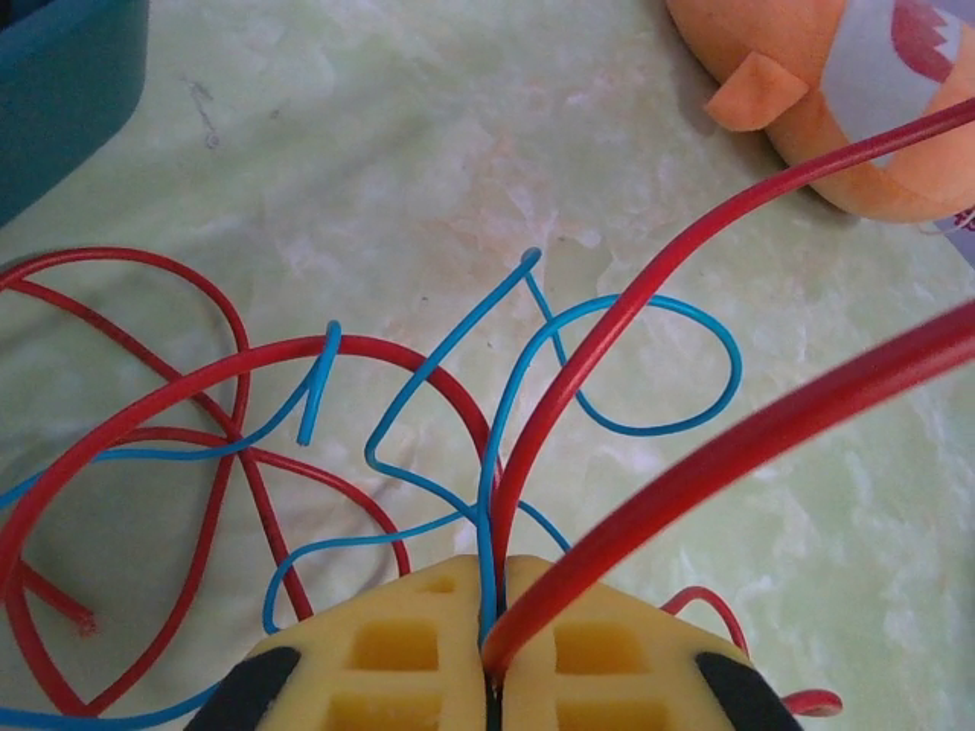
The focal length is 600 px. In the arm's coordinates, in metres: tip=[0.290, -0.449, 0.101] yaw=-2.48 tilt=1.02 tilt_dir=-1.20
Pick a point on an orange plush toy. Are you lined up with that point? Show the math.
Orange plush toy: at (824, 75)
Where the gripper would land if it went straight down: (494, 552)
Offset right in the picture ≈ 0.182 m
Offset up in the picture ≈ 0.235 m
Picture right, in the arm's axes = (cos(yaw), sin(yaw)) = (cos(-2.48), sin(-2.48)) = (-0.789, -0.614)
Picture up, in the arm's axes = (-sin(yaw), cos(yaw)) = (0.614, -0.789)
Move = offset right × picture right + offset up × picture up = 0.182 × (-0.789, -0.614) + 0.235 × (0.614, -0.789) = (0.001, -0.297) m
New position = tip + move = (0.290, -0.449) + (0.001, -0.297) = (0.291, -0.746) m
Distance to move = √(0.001² + (-0.297)²) = 0.297 m
Lined up (within 0.02 m)? 0.297 ≥ 0.02, so no
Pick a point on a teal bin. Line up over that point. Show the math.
Teal bin: at (72, 54)
Where the gripper would land if it went straight down: (494, 552)
Offset right in the picture ≈ -0.087 m
Offset up in the picture ≈ 0.094 m
Picture right, in the arm's axes = (cos(yaw), sin(yaw)) = (cos(-2.48), sin(-2.48)) = (-0.789, -0.614)
Picture up, in the arm's axes = (-sin(yaw), cos(yaw)) = (0.614, -0.789)
Move = offset right × picture right + offset up × picture up = -0.087 × (-0.789, -0.614) + 0.094 × (0.614, -0.789) = (0.126, -0.021) m
New position = tip + move = (0.290, -0.449) + (0.126, -0.021) = (0.416, -0.470) m
Distance to move = √(0.126² + (-0.021)²) = 0.128 m
Lined up before the move (within 0.02 m)? 0.128 ≥ 0.02, so no
